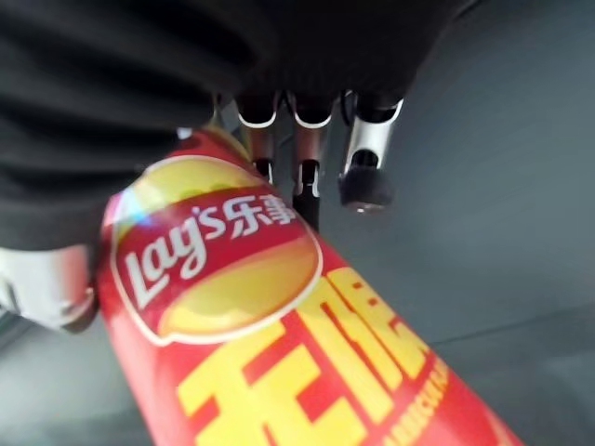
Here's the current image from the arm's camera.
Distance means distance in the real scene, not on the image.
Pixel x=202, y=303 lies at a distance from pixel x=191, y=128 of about 4 cm.
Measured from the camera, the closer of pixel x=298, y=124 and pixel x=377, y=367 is pixel x=377, y=367.
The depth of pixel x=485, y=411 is 7 cm.
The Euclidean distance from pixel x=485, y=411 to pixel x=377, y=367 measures 3 cm.
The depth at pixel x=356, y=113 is 11 cm.
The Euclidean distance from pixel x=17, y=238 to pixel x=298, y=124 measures 11 cm.
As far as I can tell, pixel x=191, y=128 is 6 cm from the camera.
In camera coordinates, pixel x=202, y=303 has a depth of 7 cm.
